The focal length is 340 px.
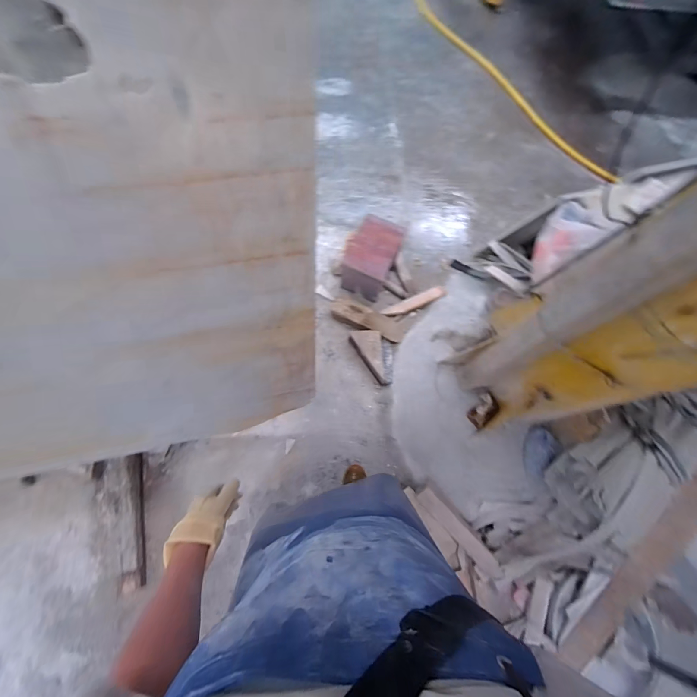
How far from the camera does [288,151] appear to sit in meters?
0.393

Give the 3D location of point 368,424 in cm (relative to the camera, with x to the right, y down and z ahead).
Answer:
(8.2, 31.3, 140.6)

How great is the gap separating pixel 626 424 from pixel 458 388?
54.1 cm

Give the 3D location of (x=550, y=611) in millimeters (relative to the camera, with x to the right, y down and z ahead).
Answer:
(677, 885, 1129)

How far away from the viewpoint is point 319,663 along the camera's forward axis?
0.203 meters

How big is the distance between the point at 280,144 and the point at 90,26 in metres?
0.171

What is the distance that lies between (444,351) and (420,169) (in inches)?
46.84

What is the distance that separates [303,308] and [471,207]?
1.744m

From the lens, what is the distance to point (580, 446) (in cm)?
105.1

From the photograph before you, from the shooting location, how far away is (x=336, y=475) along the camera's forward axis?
1298mm

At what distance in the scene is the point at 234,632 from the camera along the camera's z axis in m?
0.236

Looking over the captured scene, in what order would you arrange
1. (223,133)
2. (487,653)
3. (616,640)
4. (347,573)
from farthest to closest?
(616,640) > (223,133) > (347,573) > (487,653)

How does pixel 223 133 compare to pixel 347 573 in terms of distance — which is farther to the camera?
pixel 223 133

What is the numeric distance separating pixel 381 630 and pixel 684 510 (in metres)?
1.333

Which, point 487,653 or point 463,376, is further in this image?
point 463,376

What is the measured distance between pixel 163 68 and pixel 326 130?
1.969m

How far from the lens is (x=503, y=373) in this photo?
1.093 metres

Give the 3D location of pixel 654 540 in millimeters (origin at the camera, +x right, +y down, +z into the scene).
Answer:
(1017, 638, 1122)

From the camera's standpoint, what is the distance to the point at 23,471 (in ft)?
3.577

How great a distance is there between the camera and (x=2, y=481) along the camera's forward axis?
41.74 inches

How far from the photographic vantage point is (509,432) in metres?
1.196

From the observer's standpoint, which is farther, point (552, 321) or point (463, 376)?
point (463, 376)

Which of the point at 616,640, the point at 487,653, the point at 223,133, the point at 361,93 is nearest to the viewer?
the point at 487,653
